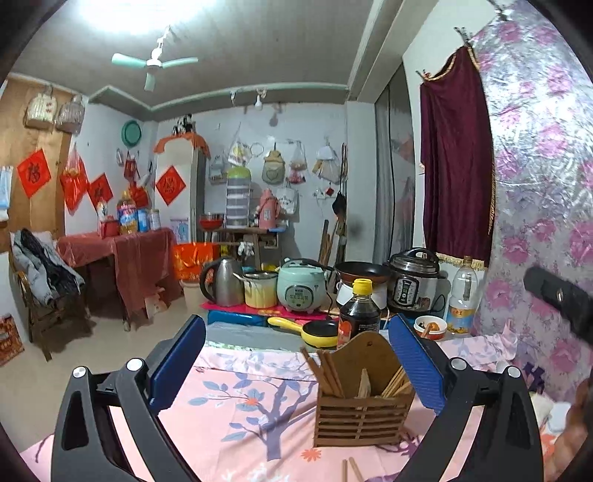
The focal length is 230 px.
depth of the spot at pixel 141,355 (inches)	45.3
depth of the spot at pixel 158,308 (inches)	69.7
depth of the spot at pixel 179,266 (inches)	74.7
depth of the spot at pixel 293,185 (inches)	95.3
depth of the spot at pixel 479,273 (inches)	24.9
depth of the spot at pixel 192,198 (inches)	86.9
